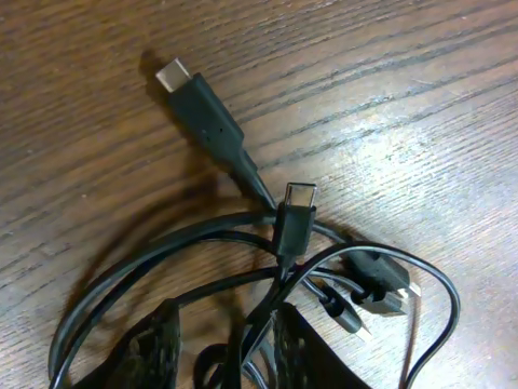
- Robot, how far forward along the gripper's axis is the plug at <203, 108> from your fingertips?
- 3.1 cm from the fingertips.
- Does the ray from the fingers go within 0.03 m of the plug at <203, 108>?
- no
